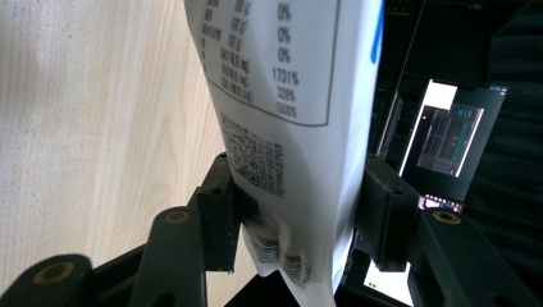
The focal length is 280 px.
* **the surface at <35, 27> distance from viewpoint:** 13.4 centimetres.
* **est. distance the printed pouch located at <288, 96> to the surface at <22, 255>:** 19.0 centimetres.
* **more distant of the surface at <413, 92> / the printed pouch located at <288, 96>:** The surface at <413, 92>.
* **depth of the surface at <138, 219>:** 23.1 centimetres.
* **the surface at <279, 233>-to-surface at <523, 125> depth gap:** 114.1 centimetres.
* **depth reading for the surface at <44, 187>:** 15.8 centimetres.
* **lens-to-surface at <22, 255> distance:** 15.8 centimetres.
